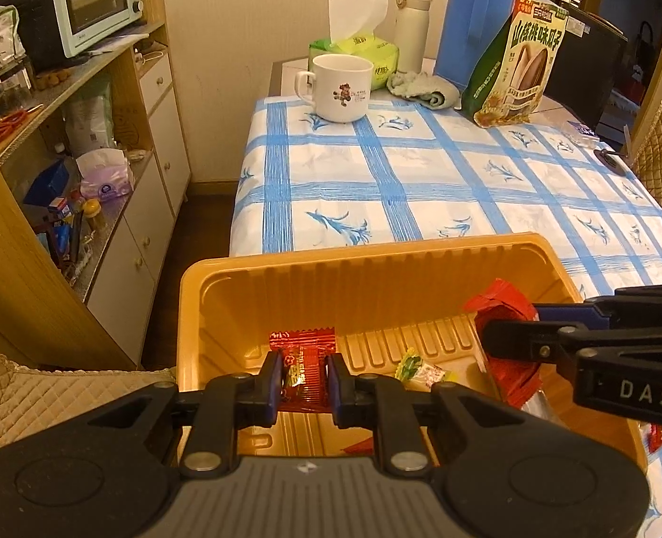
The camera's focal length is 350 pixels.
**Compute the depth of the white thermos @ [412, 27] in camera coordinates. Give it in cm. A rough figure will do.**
58 cm

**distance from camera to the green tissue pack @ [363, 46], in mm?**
508 mm

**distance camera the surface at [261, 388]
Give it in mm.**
98 mm

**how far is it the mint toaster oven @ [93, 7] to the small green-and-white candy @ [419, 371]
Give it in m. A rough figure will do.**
1.04 m

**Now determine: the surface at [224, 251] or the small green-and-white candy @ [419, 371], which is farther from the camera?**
The surface at [224, 251]

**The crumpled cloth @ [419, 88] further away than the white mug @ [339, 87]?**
Yes

